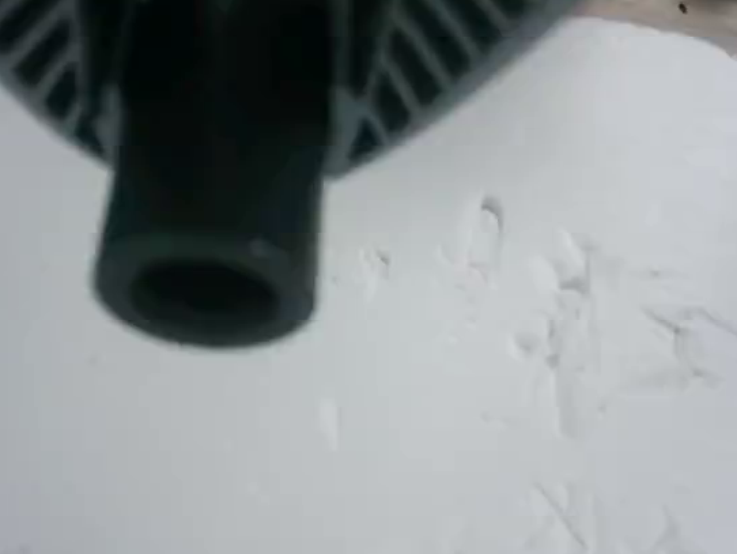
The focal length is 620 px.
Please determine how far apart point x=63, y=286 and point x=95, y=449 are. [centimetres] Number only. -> 6.2
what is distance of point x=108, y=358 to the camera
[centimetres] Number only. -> 22.0
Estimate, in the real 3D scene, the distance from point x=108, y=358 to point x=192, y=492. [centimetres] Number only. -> 5.9
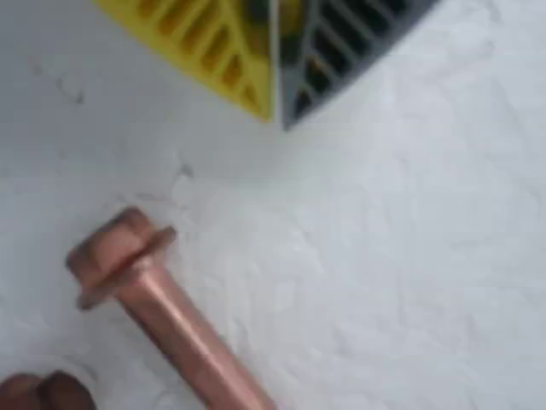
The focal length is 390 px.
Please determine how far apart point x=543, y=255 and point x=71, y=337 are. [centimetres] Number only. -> 18.2
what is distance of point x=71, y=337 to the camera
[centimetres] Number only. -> 14.7
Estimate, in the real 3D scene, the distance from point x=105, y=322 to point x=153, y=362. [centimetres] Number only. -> 2.4
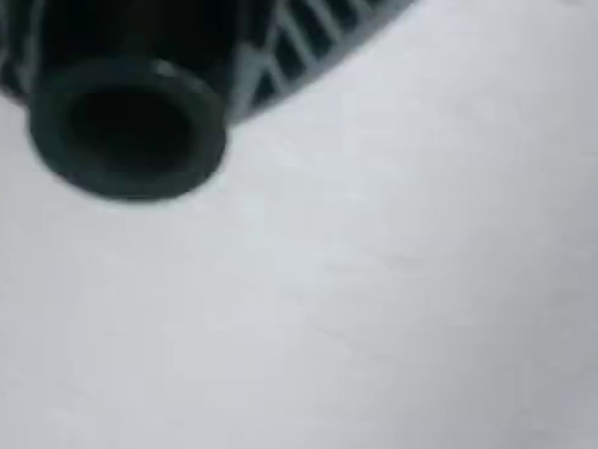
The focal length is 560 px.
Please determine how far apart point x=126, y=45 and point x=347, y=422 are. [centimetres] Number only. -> 17.7
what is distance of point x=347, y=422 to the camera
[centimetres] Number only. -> 21.5
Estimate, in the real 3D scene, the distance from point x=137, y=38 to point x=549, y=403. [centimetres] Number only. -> 19.5
